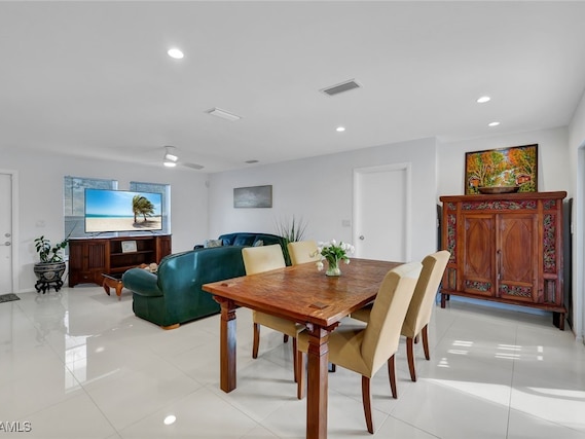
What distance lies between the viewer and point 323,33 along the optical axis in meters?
1.81

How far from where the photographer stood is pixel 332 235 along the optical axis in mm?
5326

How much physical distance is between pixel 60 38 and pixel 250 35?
3.91 feet

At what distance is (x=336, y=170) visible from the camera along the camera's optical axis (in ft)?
17.2

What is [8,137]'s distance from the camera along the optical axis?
159 inches

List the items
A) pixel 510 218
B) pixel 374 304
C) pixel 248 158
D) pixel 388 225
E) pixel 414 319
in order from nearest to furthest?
1. pixel 374 304
2. pixel 414 319
3. pixel 510 218
4. pixel 388 225
5. pixel 248 158

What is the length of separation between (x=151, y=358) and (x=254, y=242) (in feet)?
11.3

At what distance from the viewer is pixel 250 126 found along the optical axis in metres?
3.70

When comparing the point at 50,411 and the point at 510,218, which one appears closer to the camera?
the point at 50,411

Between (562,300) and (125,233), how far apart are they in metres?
6.98

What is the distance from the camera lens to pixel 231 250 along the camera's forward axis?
3768 mm

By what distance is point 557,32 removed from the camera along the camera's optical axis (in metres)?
1.81

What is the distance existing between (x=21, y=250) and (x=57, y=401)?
414 centimetres

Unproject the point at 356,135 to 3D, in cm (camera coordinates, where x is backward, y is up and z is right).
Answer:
(-409, 116, 88)

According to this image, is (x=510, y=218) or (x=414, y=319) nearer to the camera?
(x=414, y=319)

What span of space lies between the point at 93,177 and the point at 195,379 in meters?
5.01

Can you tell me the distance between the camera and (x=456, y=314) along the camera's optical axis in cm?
386

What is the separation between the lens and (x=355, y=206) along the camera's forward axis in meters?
4.99

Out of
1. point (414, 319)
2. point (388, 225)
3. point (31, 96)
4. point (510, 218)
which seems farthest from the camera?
point (388, 225)

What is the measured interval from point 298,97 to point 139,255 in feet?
16.5

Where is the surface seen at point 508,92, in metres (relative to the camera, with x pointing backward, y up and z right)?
(-2.67, 1.14, 1.93)

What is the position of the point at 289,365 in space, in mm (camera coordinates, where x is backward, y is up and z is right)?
(-2548, -1260, -27)

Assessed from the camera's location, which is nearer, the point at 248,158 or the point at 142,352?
the point at 142,352
